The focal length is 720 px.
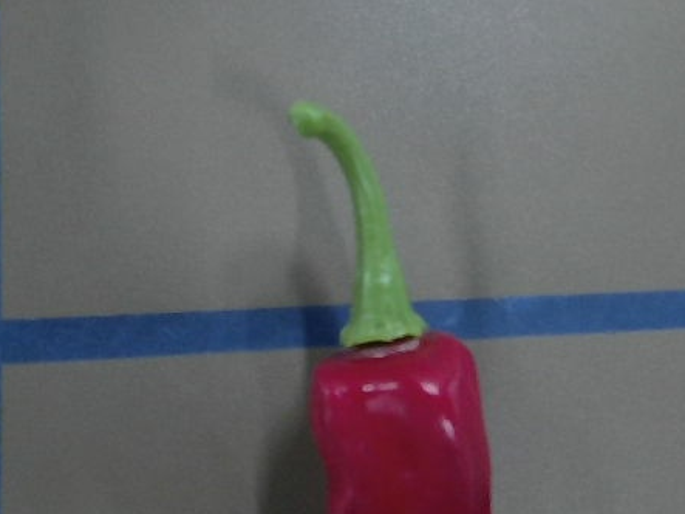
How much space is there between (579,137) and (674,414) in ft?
0.243

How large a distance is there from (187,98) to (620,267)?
115 mm

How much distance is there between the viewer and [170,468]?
0.164 m

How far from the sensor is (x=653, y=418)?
0.584 feet

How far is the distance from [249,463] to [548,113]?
0.372ft

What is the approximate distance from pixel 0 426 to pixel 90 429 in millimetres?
19

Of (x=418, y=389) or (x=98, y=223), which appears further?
(x=98, y=223)

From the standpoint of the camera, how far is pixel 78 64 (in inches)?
6.71

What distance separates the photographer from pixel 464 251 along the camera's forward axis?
17.7cm

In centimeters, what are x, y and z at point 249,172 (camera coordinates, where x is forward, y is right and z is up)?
(17.3, -2.2, 2.0)

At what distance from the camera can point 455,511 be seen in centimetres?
13.5

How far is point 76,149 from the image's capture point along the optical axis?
0.554 feet

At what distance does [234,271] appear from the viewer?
17.0cm

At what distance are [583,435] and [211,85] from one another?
0.125 metres

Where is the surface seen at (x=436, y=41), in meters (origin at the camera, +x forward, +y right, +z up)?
(0.181, 0.024, 0.054)

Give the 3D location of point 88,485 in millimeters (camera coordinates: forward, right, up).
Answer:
(162, -57, -51)

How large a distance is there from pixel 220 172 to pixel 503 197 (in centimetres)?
7.0

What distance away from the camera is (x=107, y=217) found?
16.8 centimetres

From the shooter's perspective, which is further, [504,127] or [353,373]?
[504,127]

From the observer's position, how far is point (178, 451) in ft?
0.540

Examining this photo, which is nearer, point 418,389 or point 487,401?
point 418,389
